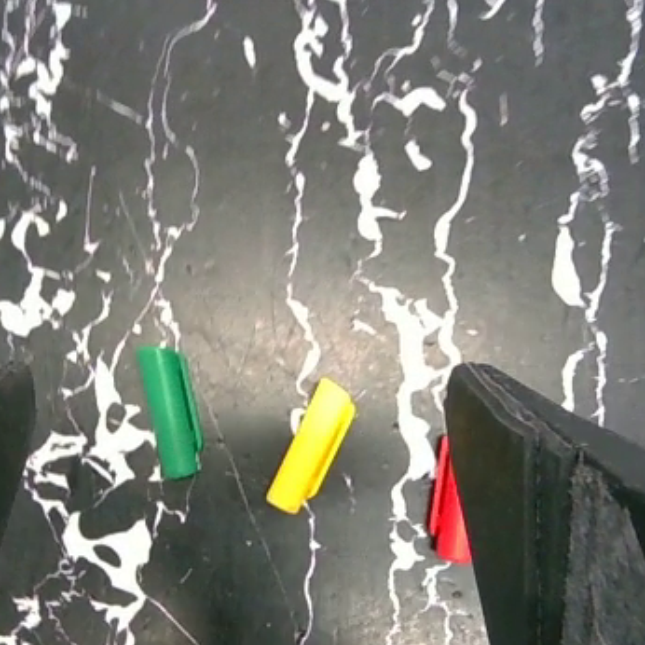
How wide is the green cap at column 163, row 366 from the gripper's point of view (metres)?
0.014 metres

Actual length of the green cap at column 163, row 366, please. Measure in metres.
0.041 metres

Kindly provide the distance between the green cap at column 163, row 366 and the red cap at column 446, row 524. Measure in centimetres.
10.1 centimetres

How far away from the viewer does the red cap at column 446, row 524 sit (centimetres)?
22.7 centimetres

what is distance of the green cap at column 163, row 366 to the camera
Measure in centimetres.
22.8 centimetres

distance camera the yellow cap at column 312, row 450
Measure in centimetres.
22.6 centimetres

